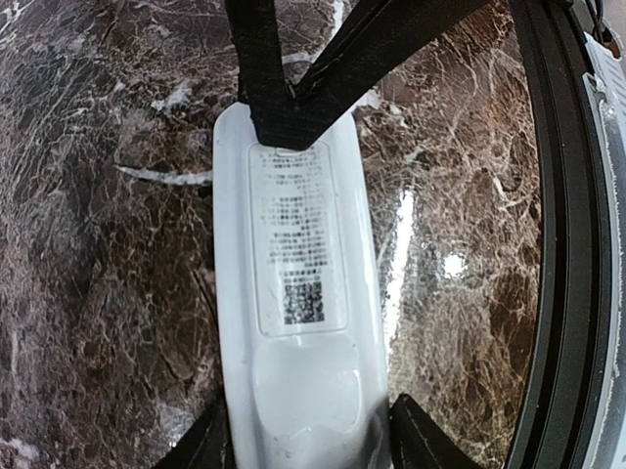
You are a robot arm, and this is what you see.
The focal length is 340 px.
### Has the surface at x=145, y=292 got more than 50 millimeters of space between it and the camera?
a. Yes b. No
a

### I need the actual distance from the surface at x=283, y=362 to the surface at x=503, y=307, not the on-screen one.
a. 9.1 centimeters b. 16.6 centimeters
a

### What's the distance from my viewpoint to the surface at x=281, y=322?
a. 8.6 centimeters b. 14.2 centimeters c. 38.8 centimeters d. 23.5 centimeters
a

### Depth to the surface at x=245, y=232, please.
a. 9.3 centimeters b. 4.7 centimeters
a

